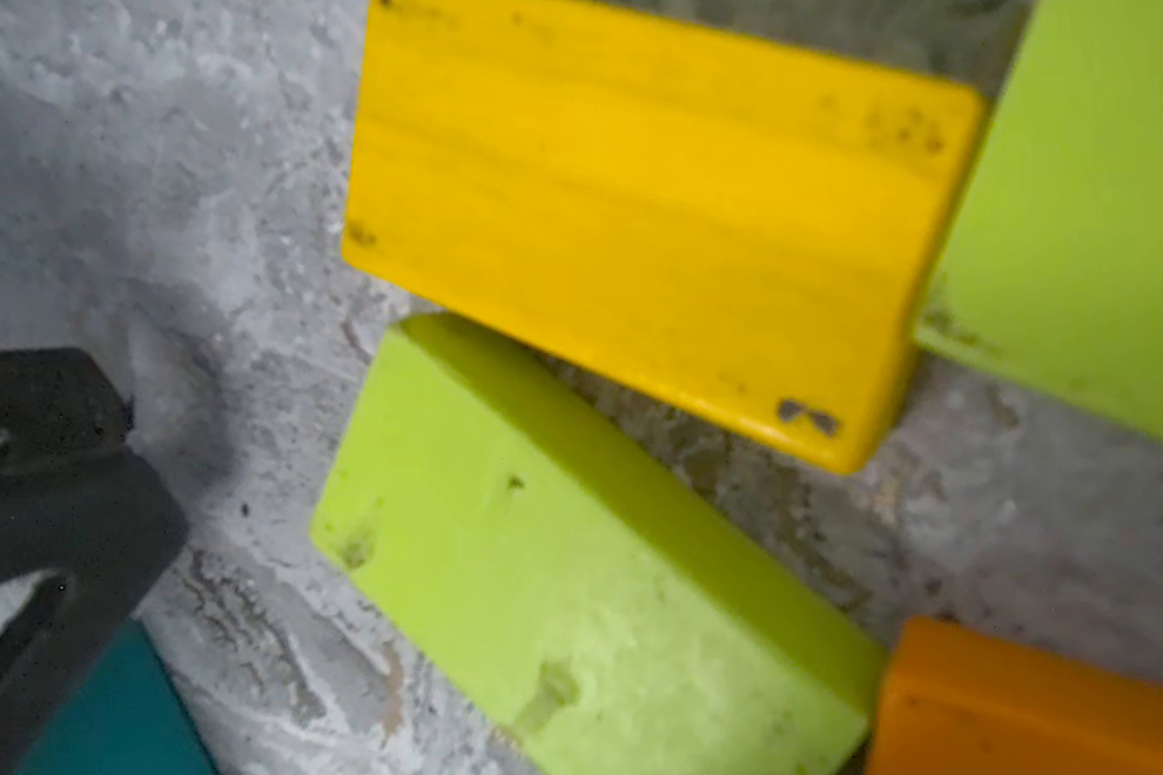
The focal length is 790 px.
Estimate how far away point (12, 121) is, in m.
0.129
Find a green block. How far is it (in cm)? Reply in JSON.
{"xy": [676, 679], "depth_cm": 7.6}
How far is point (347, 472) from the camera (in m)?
0.091
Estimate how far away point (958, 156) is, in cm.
5.9
